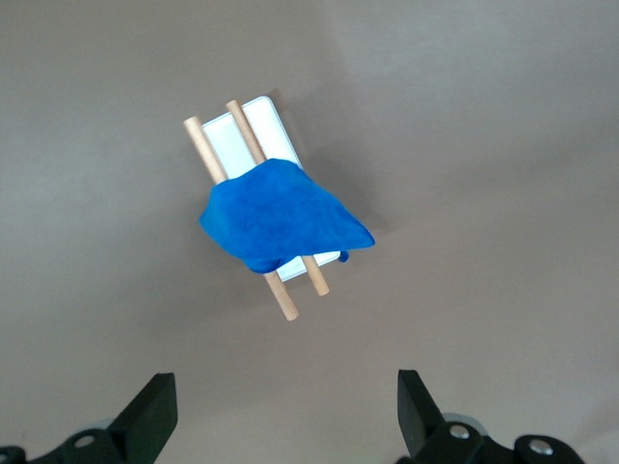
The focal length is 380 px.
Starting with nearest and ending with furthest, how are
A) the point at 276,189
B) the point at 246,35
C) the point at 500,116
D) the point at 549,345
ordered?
the point at 276,189
the point at 246,35
the point at 500,116
the point at 549,345

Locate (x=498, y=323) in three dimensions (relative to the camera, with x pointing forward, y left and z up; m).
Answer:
(0.577, -0.288, -0.135)

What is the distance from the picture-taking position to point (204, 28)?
454 millimetres

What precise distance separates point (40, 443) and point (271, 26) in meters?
0.749

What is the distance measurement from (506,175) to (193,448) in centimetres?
65.9

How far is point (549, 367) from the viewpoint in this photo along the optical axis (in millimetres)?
602

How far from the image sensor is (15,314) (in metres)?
0.559

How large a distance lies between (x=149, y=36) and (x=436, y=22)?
1.157ft

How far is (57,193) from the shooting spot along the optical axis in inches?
20.02

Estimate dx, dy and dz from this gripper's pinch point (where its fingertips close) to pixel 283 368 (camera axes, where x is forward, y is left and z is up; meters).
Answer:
(0.431, 0.035, -0.149)

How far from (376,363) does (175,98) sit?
485mm

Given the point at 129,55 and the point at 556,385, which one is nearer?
the point at 129,55

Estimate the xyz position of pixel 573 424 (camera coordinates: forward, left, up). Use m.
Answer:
(0.636, -0.445, -0.323)

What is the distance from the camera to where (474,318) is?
22.59 inches

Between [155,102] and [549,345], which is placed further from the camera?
[549,345]

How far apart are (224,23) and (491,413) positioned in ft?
2.340

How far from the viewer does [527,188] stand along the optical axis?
1.694 ft

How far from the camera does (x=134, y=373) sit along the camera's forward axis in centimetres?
59.2

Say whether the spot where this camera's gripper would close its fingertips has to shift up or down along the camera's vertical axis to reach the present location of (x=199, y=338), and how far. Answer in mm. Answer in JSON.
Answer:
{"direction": "down", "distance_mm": 96}

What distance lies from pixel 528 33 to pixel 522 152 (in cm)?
14.5

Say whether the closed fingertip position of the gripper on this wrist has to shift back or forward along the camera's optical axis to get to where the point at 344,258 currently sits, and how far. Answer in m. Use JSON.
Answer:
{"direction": "forward", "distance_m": 0.374}

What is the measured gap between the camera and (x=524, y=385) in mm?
611

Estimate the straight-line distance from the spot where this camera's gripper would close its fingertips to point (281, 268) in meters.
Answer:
0.382

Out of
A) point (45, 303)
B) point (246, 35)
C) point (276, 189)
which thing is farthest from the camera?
point (45, 303)

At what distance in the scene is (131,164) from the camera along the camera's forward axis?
1.639 feet

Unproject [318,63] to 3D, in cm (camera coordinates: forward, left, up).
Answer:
(46.7, -0.8, 21.6)
